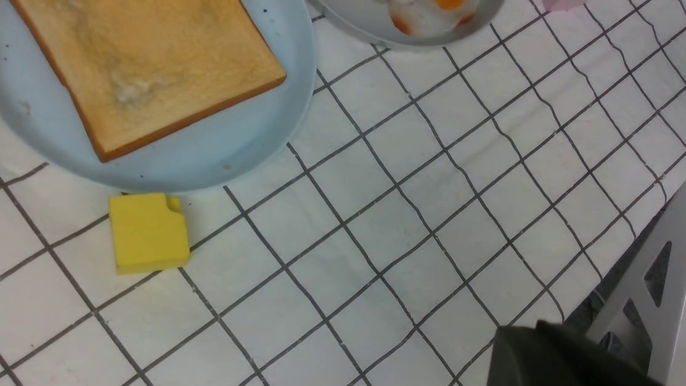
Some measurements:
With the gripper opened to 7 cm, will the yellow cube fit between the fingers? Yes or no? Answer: yes
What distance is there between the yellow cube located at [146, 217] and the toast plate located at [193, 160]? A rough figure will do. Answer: 6 cm
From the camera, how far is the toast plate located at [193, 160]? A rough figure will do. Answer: 34 cm
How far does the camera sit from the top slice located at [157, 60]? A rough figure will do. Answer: 32 cm
